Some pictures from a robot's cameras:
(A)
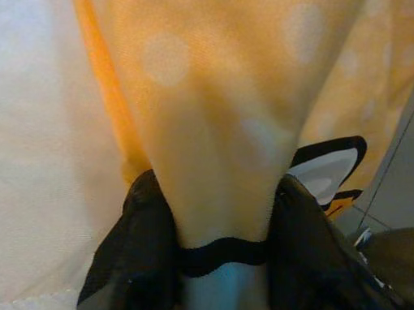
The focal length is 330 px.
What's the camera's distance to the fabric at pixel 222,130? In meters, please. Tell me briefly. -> 0.062 metres, roughly.
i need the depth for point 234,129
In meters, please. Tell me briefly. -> 0.062 metres or so.
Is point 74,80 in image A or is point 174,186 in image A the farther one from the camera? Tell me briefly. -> Point 74,80 in image A.
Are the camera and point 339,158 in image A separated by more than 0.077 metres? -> Yes.
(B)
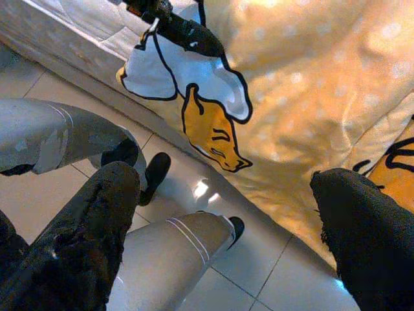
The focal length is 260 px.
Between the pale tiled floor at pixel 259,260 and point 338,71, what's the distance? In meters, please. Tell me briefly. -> I get 0.618 metres.
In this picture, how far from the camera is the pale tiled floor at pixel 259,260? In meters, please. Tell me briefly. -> About 0.728 metres.
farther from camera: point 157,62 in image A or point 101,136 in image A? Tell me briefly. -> Point 101,136 in image A is deeper.
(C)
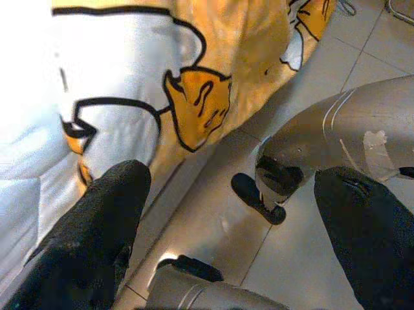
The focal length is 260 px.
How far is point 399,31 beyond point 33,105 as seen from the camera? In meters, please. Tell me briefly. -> Around 0.755 metres, I think.
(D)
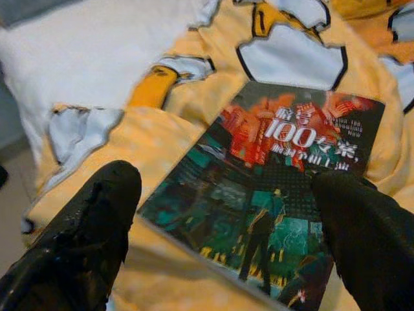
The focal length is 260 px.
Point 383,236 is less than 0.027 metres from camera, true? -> No.
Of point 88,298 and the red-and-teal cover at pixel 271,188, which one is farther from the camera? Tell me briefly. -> I think the red-and-teal cover at pixel 271,188.
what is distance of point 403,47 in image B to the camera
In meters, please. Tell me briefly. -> The depth is 0.195 metres.
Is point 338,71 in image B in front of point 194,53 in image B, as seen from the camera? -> Yes.
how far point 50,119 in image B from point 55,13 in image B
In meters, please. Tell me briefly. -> Straight line: 0.234 metres.
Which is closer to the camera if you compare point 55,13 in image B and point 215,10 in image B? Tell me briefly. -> Point 215,10 in image B is nearer.
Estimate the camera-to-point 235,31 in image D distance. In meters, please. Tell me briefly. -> I'd estimate 0.353 metres.
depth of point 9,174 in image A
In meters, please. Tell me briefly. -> Looks like 0.086 metres.
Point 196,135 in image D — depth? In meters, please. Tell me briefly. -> I'd estimate 0.253 metres.
